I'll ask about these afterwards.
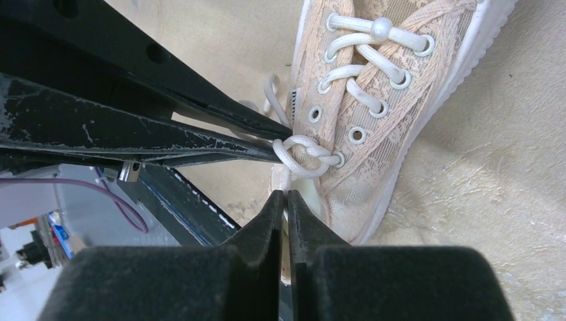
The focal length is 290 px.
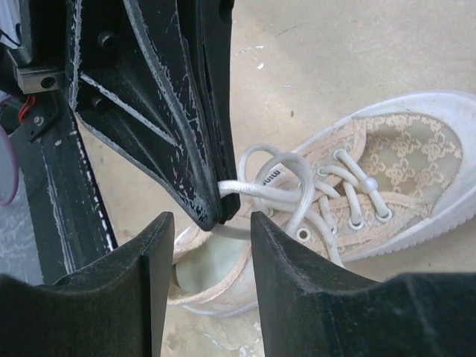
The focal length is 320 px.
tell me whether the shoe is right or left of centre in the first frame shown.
right
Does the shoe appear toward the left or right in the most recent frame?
right
